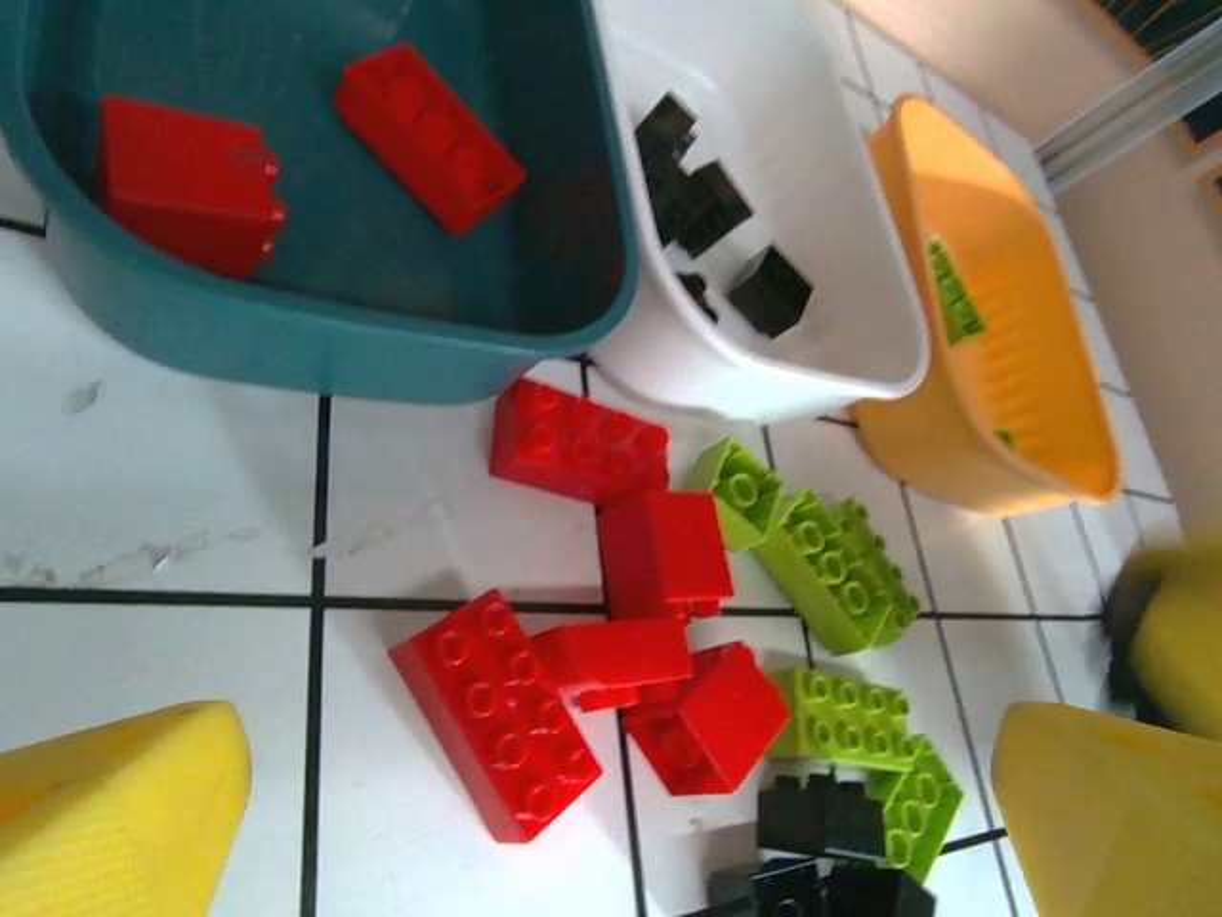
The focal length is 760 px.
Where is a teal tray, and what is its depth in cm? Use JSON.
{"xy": [443, 342], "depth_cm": 18.7}
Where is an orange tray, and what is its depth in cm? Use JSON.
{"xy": [1024, 371], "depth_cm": 47.4}
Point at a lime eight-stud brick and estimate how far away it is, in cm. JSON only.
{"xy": [846, 721], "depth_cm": 28.6}
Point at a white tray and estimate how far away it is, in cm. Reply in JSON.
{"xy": [745, 62], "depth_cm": 41.2}
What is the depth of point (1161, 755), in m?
0.075
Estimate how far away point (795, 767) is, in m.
0.287
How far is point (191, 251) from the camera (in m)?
0.209
